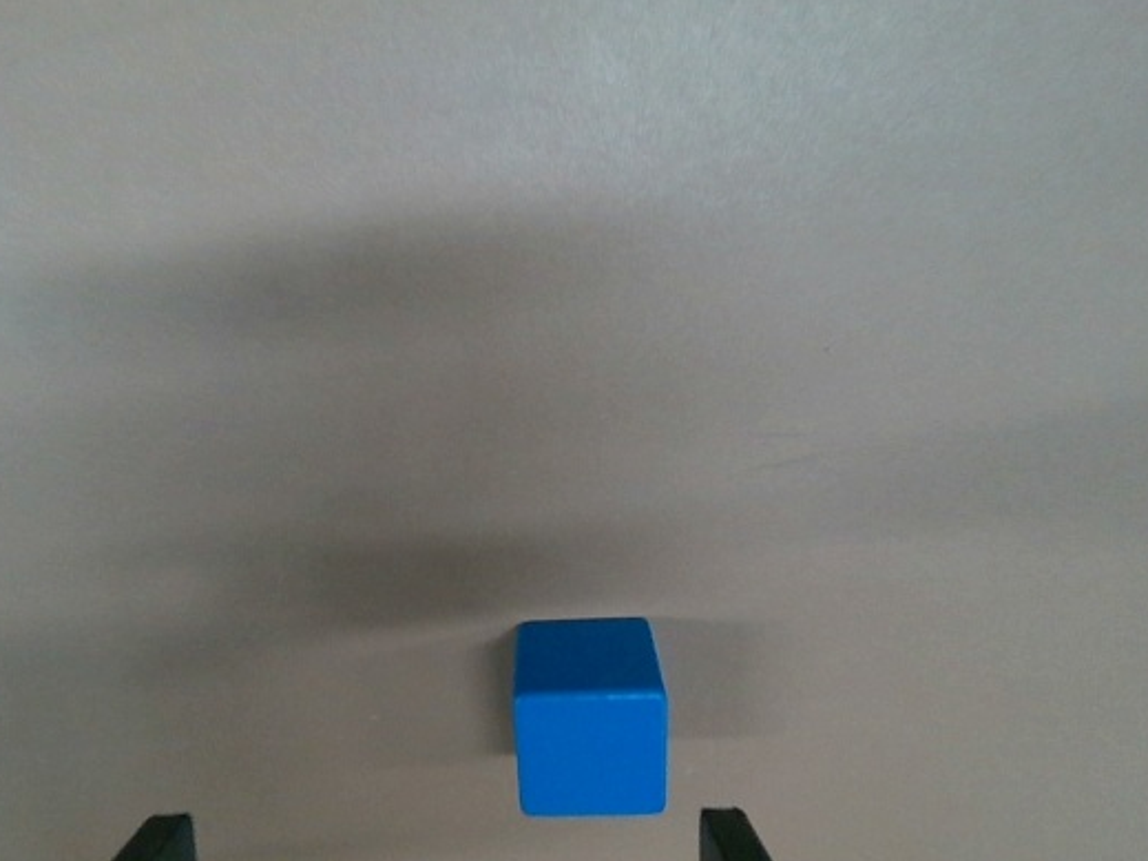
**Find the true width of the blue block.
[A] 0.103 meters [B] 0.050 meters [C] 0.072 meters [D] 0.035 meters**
B

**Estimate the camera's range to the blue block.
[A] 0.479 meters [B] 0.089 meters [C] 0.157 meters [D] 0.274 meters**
D

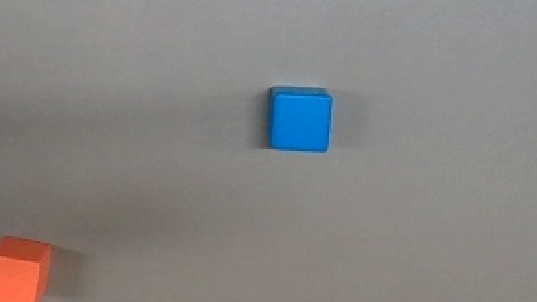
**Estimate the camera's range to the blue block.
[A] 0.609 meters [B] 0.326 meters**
A

